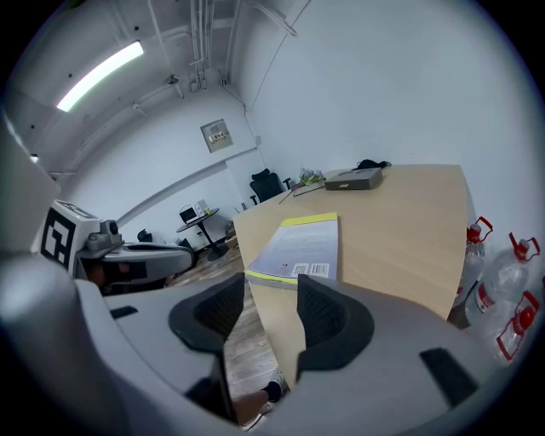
What is the depth value of the spot at pixel (220, 253)?
6.8 feet
distance camera the spot at pixel (215, 128)
6.6 feet
Find out if the spot at pixel (186, 207) is farther than 10 feet from the camera
(Y/N)
N
Is the spot at pixel (227, 150) more remote from the camera than the spot at pixel (272, 230)? (Y/N)
Y
Does the gap between the lens and the spot at pixel (239, 144) exceed 10 feet? (Y/N)
N
Estimate the camera's range to the spot at pixel (225, 245).
7.4 feet
